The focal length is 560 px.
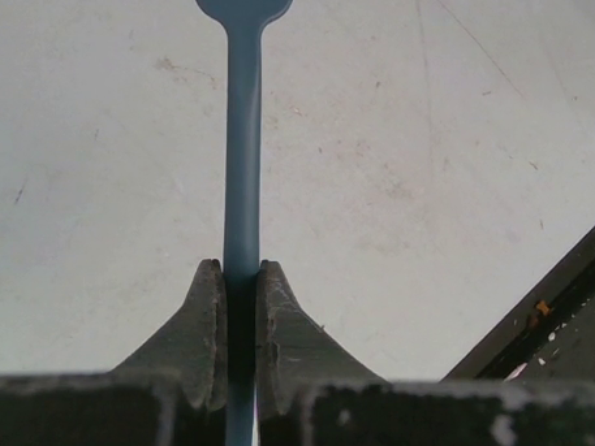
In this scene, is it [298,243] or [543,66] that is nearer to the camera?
[298,243]

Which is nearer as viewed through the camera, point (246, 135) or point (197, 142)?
point (246, 135)

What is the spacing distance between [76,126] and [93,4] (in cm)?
8.3

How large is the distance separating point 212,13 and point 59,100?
26.0cm

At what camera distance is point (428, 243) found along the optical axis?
1.212 ft

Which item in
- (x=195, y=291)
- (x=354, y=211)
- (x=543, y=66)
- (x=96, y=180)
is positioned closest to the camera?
(x=195, y=291)

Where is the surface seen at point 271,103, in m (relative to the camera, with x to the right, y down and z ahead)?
(-0.018, -0.078, 0.362)

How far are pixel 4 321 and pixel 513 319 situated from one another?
1.044ft

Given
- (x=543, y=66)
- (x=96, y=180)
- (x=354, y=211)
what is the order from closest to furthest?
(x=96, y=180) → (x=354, y=211) → (x=543, y=66)

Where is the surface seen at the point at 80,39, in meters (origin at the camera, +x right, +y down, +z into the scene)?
(-0.141, -0.119, 0.347)

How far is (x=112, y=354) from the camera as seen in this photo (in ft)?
1.084

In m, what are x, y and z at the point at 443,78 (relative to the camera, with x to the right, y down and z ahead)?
(0.098, -0.098, 0.384)

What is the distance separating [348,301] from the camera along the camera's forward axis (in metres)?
0.357

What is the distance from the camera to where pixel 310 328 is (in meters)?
0.097

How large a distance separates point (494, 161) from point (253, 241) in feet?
0.968

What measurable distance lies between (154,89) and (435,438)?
349 millimetres

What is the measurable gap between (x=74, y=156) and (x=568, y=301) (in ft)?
1.089

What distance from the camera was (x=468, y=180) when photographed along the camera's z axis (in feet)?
1.242

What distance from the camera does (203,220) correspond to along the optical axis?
0.348 meters

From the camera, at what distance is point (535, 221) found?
383 mm

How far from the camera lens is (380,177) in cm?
36.9

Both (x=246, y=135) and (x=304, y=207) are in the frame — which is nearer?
(x=246, y=135)

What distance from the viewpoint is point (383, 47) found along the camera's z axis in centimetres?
37.9
